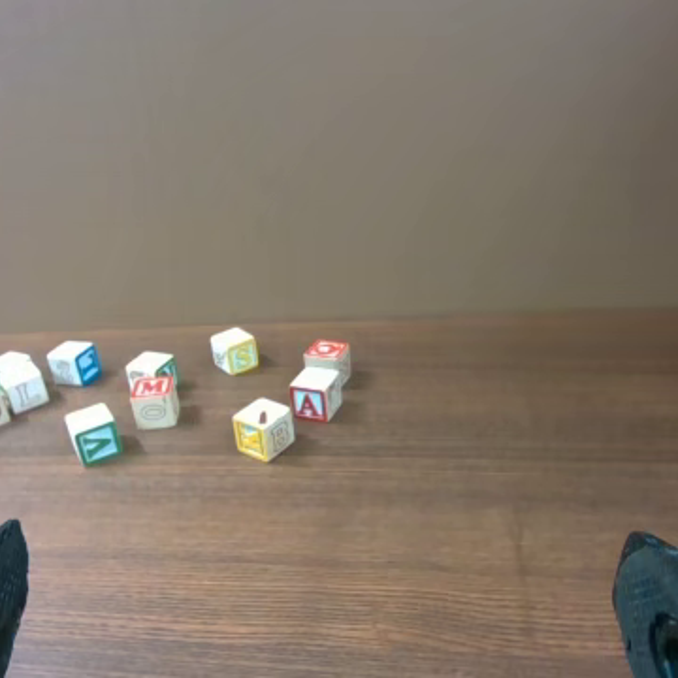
Q1. How far into the scene is the white cube at (153, 392), counting from the camera?
A) 46.6 centimeters
B) 78.0 centimeters
C) 16.7 centimeters
D) 27.9 centimeters
A1. A)

Q2. What gripper opening do I need for the white cube at (153, 392)?
A) 3.5 centimeters
B) 5.6 centimeters
C) 8.9 centimeters
D) 14.1 centimeters
A2. A)

Q3. how wide the green-faced cube at (91, 422) is?
A) 0.9 centimeters
B) 1.7 centimeters
C) 5.9 centimeters
D) 3.1 centimeters
A3. D)

Q4. What depth does the camera see the green-faced cube at (91, 422) at?
A) 21.5 centimeters
B) 43.3 centimeters
C) 10.7 centimeters
D) 87.3 centimeters
A4. B)

